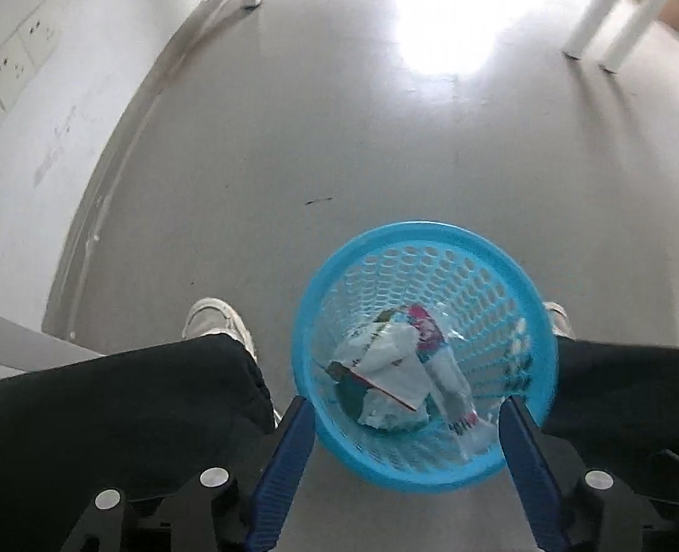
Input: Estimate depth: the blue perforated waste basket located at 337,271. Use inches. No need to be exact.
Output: Approx. 15 in
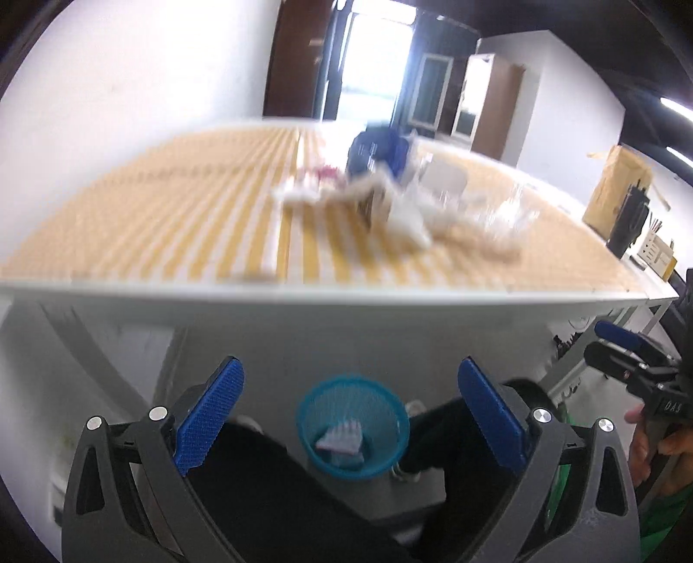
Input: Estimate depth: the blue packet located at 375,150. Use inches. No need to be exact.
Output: Approx. 11 in
